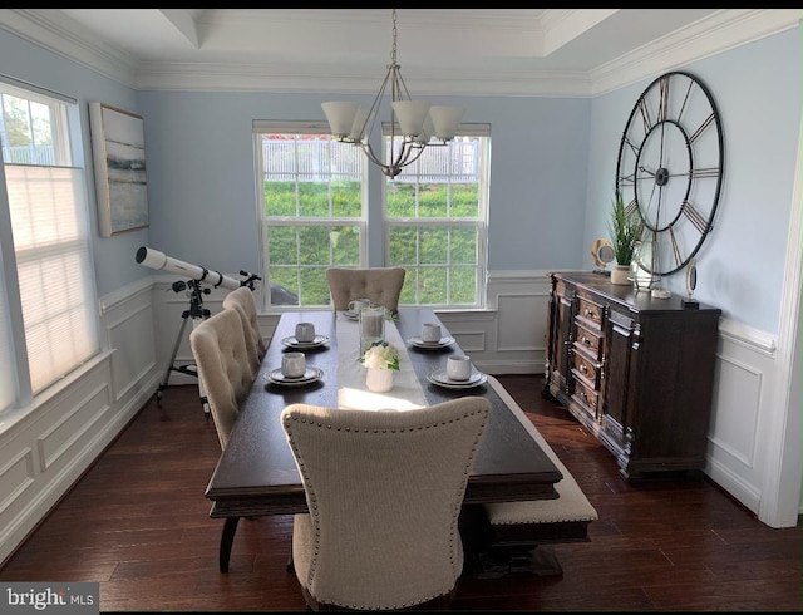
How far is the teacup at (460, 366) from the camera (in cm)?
237.1
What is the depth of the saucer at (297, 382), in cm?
238.8
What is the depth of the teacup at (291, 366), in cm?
239.5
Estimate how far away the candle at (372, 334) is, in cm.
268.9
